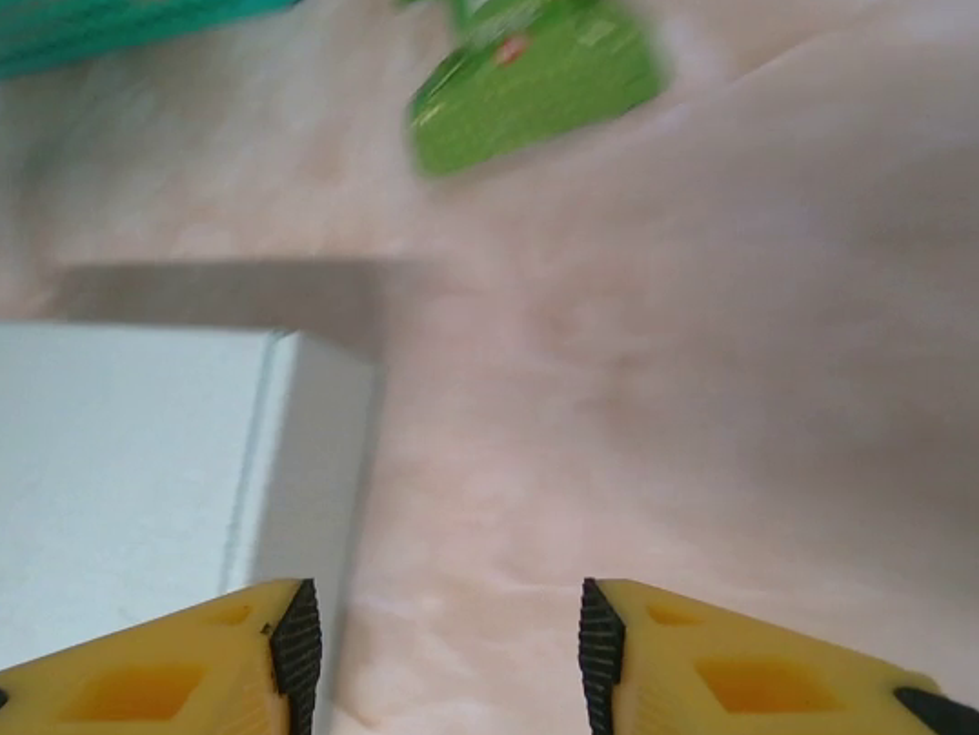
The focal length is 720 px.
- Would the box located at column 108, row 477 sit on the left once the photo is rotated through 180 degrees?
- No.
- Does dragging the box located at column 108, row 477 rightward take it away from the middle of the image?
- No.
